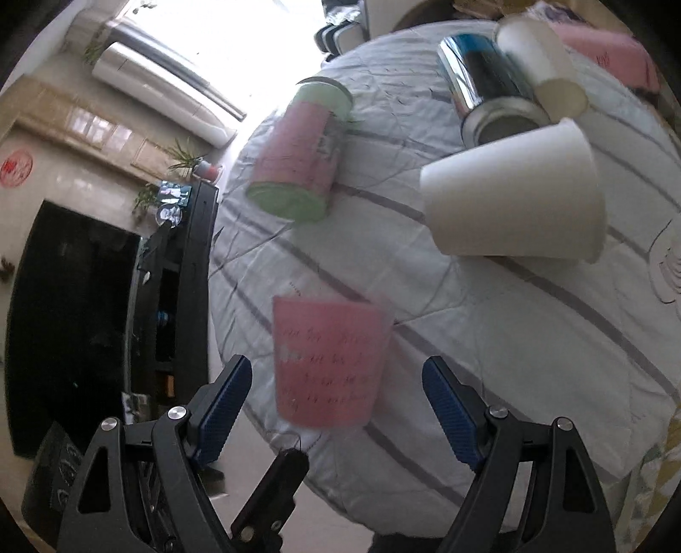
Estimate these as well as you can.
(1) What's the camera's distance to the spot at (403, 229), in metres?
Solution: 0.171 m.
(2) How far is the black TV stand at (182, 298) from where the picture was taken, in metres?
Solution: 1.353 m.
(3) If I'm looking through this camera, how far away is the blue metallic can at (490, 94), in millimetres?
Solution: 97 mm.
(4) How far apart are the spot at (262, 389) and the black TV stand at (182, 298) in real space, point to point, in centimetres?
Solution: 142.6 cm.
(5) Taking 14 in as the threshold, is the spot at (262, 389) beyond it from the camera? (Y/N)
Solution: N.
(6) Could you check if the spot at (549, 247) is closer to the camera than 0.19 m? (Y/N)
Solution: Y.
